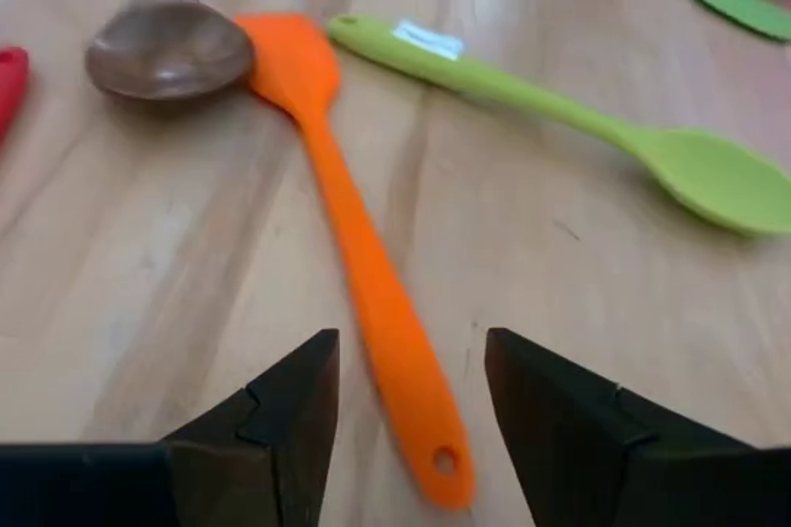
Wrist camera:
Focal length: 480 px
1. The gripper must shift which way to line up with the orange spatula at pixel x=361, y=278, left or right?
With the gripper as reference, the orange spatula at pixel x=361, y=278 sits to the left.
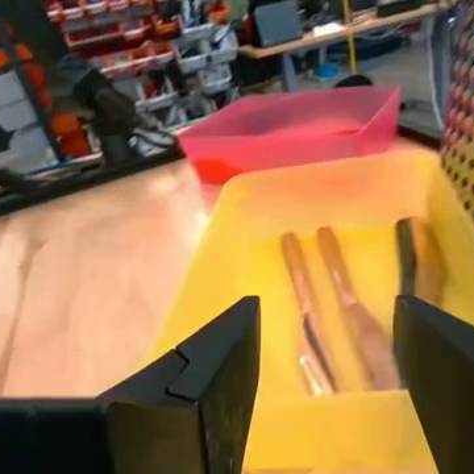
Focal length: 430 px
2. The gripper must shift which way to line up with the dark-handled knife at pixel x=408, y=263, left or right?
With the gripper as reference, the dark-handled knife at pixel x=408, y=263 sits to the right.
